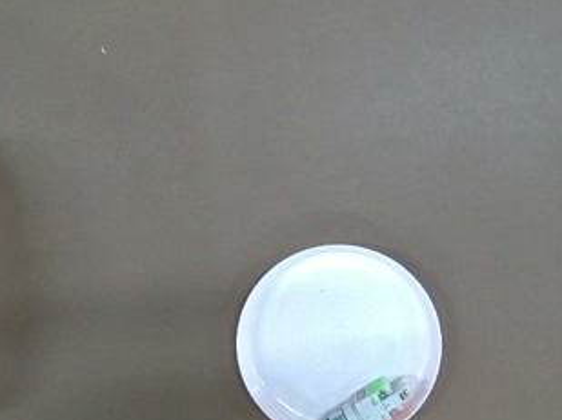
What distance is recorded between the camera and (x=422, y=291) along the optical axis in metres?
0.62

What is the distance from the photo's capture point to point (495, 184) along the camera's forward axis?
61.5cm

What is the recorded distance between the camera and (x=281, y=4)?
63.0 cm

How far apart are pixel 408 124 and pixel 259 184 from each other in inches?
5.61

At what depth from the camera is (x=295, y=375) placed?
2.105ft

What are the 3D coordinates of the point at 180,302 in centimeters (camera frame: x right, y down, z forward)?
(-9.2, 8.7, 65.6)

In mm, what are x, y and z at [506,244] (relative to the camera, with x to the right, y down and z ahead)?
(202, 31, 617)

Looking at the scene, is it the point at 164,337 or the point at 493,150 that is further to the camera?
the point at 164,337

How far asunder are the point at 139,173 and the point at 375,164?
0.700ft

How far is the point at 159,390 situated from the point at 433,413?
259 millimetres

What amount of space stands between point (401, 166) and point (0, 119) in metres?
0.36

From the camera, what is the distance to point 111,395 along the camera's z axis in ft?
2.19

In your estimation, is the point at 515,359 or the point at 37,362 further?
the point at 37,362

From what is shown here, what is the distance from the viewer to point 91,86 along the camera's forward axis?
65.5cm

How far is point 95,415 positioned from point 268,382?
6.75 inches

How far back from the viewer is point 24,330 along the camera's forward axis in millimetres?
675

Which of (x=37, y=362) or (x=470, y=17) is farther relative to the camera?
(x=37, y=362)

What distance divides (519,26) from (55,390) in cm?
53.8

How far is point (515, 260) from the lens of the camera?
61.6 centimetres

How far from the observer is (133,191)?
65.6cm

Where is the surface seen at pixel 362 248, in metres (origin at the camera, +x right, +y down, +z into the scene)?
(0.073, 0.035, 0.624)
